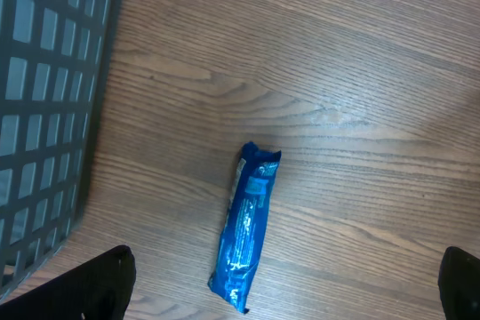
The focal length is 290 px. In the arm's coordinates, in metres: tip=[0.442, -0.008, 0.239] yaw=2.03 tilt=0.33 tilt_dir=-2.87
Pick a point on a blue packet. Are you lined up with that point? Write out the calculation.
Blue packet: pixel (243, 234)
Spot straight below the gripper: (269, 167)
Offset right in the image ≈ -0.028 m
Offset up in the image ≈ -0.072 m
Image right, in the arm's axes = (cos(yaw), sin(yaw)) = (cos(2.03), sin(2.03)) = (-0.443, 0.896)
Image up, in the arm's axes = (-sin(yaw), cos(yaw)) = (-0.896, -0.443)
Move = offset right × image right + offset up × image up = -0.028 × (-0.443, 0.896) + (-0.072) × (-0.896, -0.443) = (0.077, 0.007) m
Target = tip + move = (0.442, -0.008) + (0.077, 0.007) = (0.519, -0.001) m
Distance to move = √(0.077² + 0.007²) = 0.077 m
Lined up (within 0.02 m)? 0.077 ≥ 0.02, so no
